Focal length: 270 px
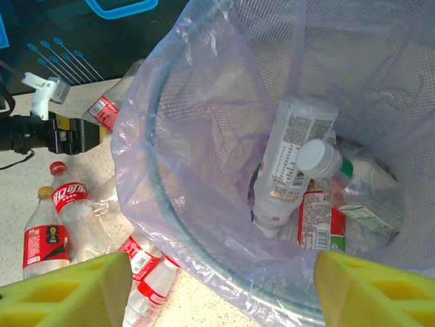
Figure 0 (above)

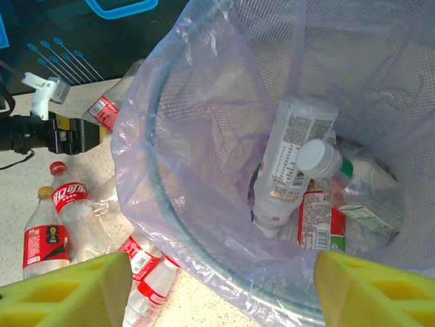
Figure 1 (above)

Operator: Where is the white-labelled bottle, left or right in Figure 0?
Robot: Left.
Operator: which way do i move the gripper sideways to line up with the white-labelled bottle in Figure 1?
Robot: Left.
